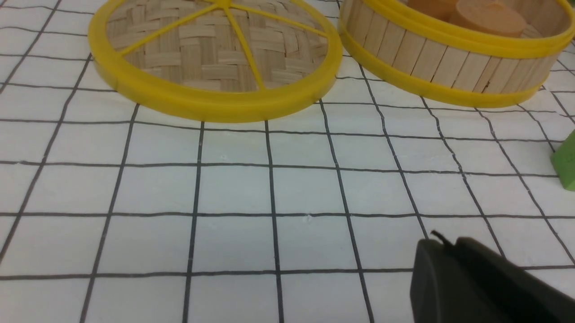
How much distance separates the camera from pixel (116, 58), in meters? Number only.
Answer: 0.304
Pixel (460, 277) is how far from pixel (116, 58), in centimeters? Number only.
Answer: 29.0
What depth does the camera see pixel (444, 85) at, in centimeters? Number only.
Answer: 35.2
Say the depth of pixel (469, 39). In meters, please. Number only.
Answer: 0.323
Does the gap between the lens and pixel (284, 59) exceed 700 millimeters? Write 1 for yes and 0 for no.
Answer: 0
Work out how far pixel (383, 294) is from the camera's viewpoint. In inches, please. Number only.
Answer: 8.7
